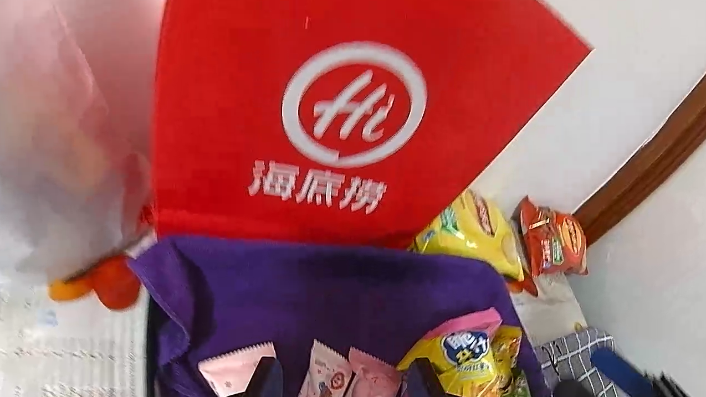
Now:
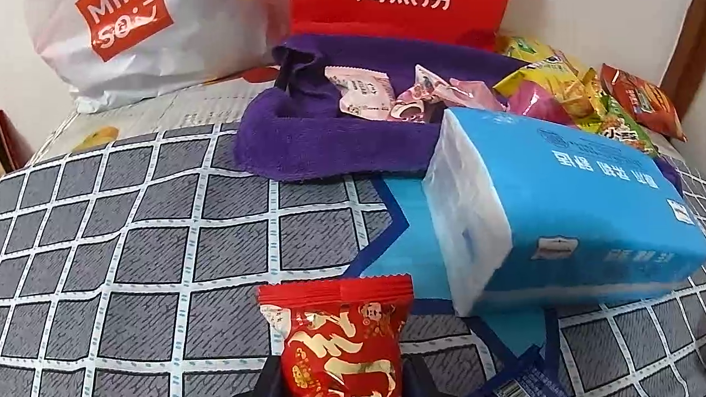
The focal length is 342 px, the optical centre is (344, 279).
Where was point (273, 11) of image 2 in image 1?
[134, 168]
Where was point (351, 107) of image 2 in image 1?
out of view
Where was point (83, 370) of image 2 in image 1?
out of view
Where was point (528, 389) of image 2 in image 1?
out of view
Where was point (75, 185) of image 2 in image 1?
out of view
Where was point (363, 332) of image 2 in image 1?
out of view
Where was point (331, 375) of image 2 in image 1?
out of view
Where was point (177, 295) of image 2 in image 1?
out of view
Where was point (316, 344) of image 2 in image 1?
out of view
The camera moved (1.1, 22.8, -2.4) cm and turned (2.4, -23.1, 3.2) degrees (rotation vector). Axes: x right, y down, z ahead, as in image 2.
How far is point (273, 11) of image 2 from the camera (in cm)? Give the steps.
Match in image 1: (134, 168)
Lens distortion: too large to triangulate
Depth ≈ 28.3 cm
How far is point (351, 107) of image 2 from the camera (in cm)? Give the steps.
Match in image 1: out of view, so can't triangulate
Depth ≈ 20.9 cm
